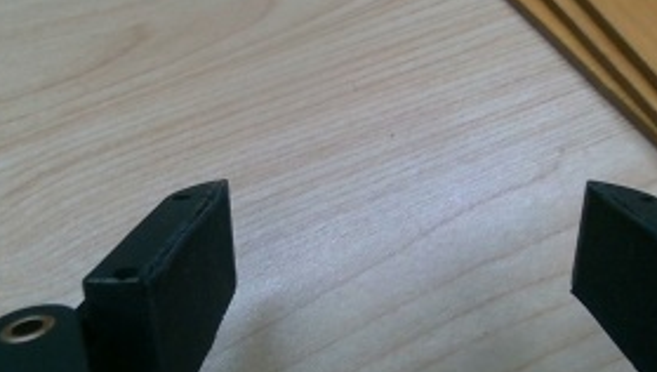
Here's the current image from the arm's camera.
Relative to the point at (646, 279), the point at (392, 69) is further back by 8.2 cm.
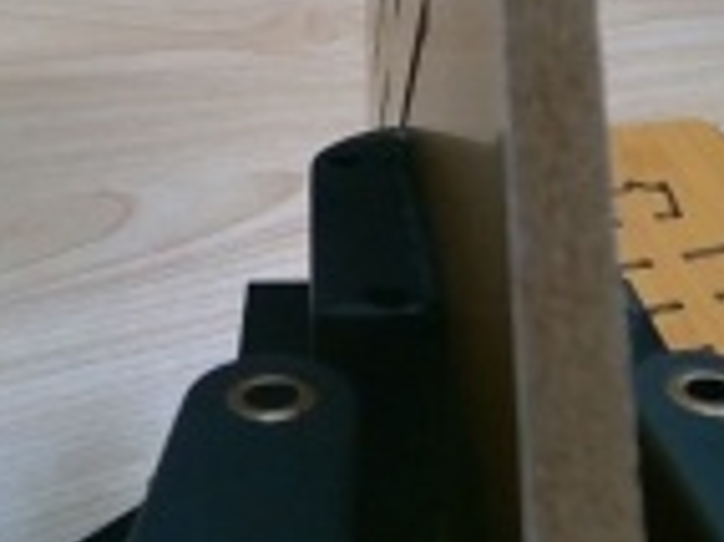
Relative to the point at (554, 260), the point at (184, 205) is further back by 21.2 cm.
